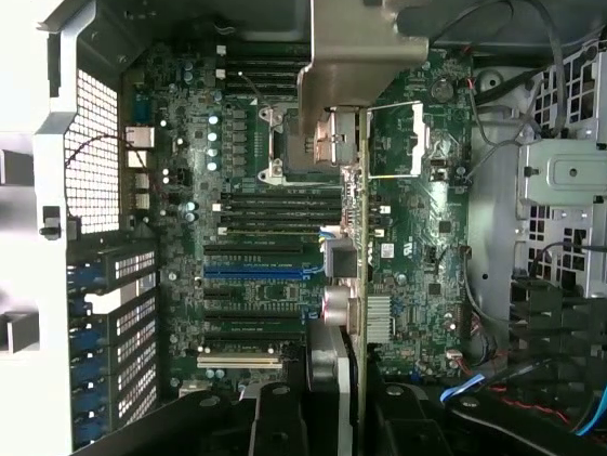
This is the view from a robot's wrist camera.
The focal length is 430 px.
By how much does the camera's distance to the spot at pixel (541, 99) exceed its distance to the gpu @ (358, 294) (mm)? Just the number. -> 260
